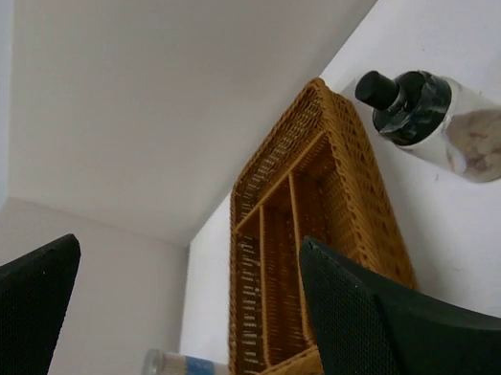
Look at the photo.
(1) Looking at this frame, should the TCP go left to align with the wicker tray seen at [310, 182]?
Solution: No
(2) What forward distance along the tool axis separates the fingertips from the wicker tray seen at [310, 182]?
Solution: Around 28.5 cm forward.
